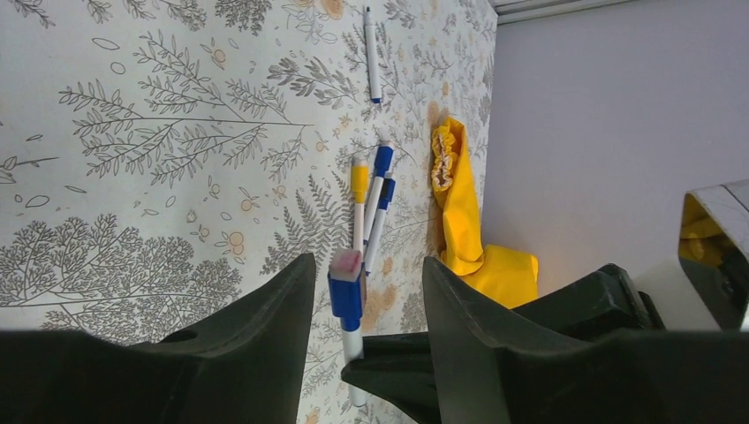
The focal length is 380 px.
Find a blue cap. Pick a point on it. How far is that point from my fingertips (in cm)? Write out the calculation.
Where the fingertips would meet: pixel (370, 264), depth ≈ 14.9 cm
Blue cap: pixel (383, 158), depth ≈ 39.1 cm
Ahead = object depth - fingertip depth = 39.1 - 14.9 = 24.2 cm
Right of the fingertips ≈ 1.0 cm
Down from the fingertips ≈ -7.8 cm
Distance = √(ahead² + right² + down²) = √(24.2² + 1.0² + (-7.8)²) = 25.4 cm
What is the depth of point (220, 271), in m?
0.250
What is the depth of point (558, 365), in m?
0.044
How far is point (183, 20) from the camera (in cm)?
21.4
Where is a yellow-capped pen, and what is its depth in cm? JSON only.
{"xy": [359, 172], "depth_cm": 35.9}
